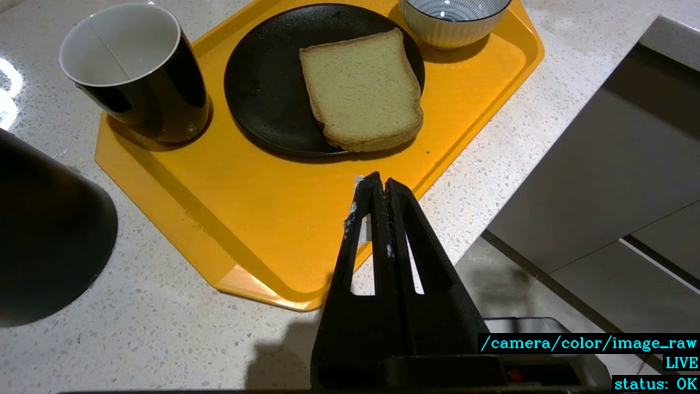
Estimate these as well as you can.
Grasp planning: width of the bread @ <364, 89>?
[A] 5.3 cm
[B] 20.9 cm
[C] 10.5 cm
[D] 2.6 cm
C
